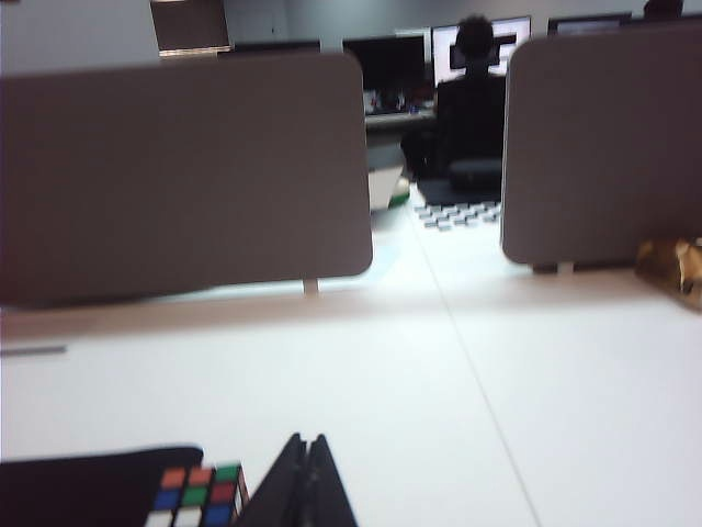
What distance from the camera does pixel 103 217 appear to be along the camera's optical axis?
732mm

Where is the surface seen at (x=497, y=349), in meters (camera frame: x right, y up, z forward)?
(0.168, -0.105, 0.600)

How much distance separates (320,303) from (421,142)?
2.790m

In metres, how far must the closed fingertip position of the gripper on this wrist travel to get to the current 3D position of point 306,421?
0.424

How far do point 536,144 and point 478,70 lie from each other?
2658 mm

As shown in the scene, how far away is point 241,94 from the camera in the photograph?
26.29 inches

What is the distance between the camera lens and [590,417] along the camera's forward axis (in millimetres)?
476

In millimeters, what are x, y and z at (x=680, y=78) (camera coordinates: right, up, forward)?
(428, 243, 662)

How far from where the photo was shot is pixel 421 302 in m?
0.735

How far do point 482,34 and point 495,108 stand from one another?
19.59 inches

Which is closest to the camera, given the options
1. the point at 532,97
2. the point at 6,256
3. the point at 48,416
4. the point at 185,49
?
the point at 48,416

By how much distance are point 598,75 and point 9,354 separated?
868mm

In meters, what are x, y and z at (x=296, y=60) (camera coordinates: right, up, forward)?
(-0.079, 0.262, 0.653)

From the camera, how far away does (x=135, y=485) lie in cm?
43.0

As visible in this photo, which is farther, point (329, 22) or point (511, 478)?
point (329, 22)

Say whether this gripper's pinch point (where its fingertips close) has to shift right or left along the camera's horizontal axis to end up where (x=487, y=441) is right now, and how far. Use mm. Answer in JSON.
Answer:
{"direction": "right", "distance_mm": 127}

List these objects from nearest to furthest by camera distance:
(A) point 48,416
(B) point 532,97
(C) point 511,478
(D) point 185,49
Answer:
(C) point 511,478 < (A) point 48,416 < (B) point 532,97 < (D) point 185,49

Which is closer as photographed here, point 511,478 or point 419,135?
point 511,478

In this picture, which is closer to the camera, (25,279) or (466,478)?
(466,478)

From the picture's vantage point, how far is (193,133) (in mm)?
686

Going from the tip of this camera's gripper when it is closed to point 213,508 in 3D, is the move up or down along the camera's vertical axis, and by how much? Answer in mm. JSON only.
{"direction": "down", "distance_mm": 126}

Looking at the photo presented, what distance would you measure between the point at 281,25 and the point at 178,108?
4.291 meters

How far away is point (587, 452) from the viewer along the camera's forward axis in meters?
0.434

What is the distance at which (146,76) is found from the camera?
2.154ft

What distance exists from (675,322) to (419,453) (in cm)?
40.2

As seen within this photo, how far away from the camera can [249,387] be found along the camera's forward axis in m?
0.561

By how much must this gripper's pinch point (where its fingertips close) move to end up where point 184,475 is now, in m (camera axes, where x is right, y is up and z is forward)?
(-0.115, -0.117, 0.266)
